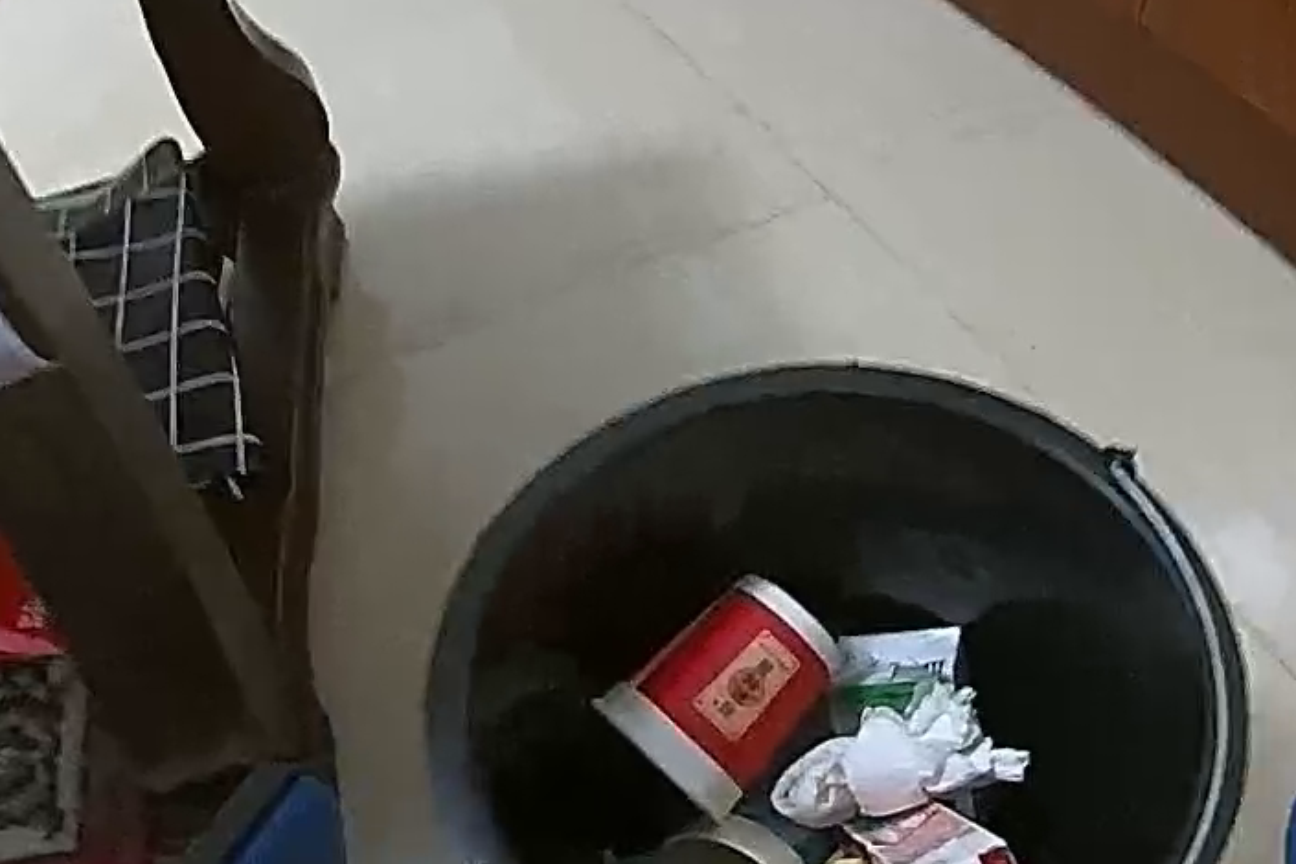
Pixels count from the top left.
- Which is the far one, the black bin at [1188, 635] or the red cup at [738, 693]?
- I think the red cup.
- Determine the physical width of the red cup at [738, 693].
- It measures about 8.1 cm.
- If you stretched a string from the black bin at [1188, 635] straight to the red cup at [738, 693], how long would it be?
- I'd say 16.4 cm.
